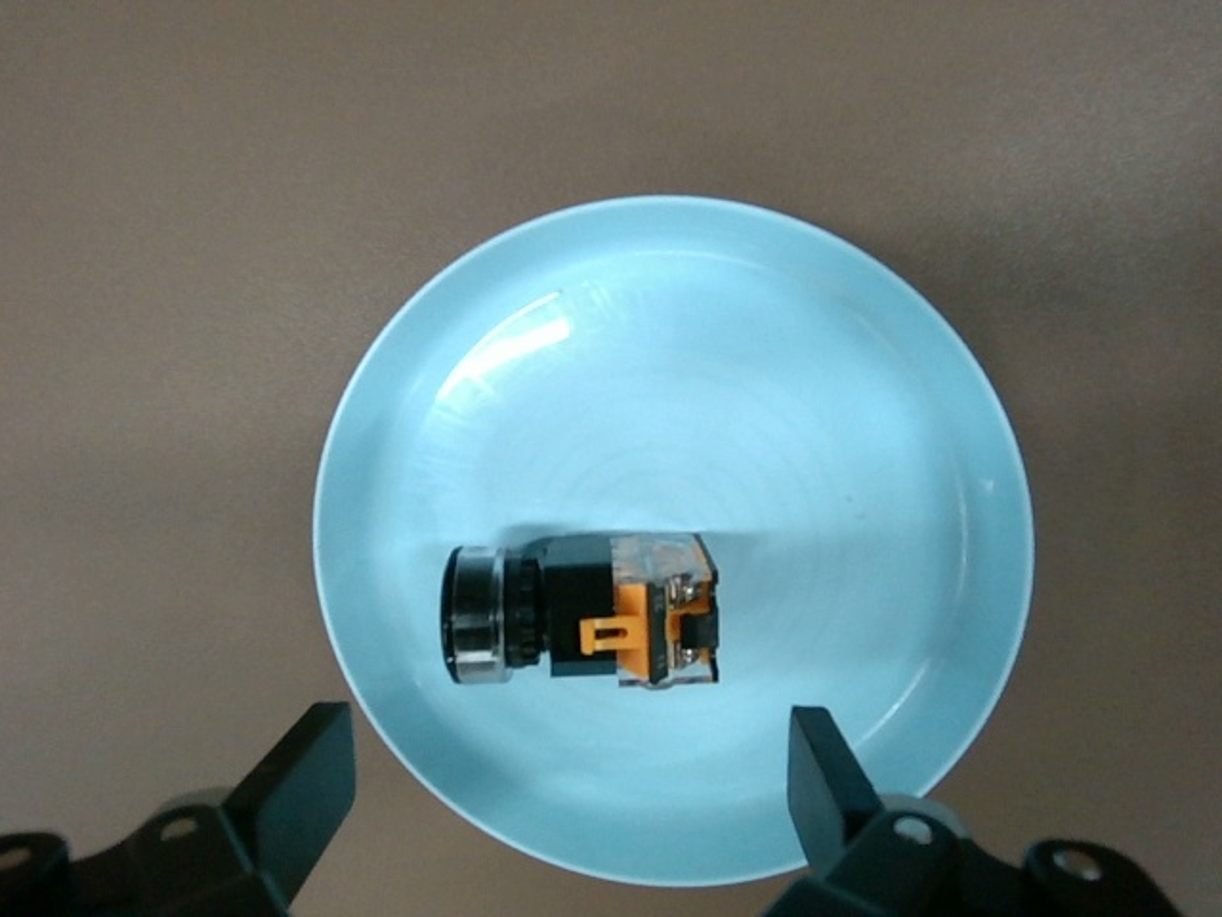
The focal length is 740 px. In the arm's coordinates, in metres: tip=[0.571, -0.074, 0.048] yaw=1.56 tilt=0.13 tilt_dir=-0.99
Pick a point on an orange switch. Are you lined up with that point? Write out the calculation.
Orange switch: at (583, 612)
Where the gripper would land: (601, 646)
Gap right in the picture ≈ 0.001 m
Gap up in the picture ≈ 0.025 m
Picture right, in the arm's axes = (cos(yaw), sin(yaw)) = (cos(1.56), sin(1.56)) = (0.011, 1.000)
Picture up, in the arm's axes = (-sin(yaw), cos(yaw)) = (-1.000, 0.011)
Move = gap right × picture right + gap up × picture up = 0.001 × (0.011, 1.000) + 0.025 × (-1.000, 0.011) = (-0.025, 0.001) m
Target = tip + move = (0.571, -0.074) + (-0.025, 0.001) = (0.546, -0.073) m
Distance to move = √((-0.025)² + 0.001²) = 0.025 m
Lined up (within 0.02 m)? 0.025 ≥ 0.02, so no
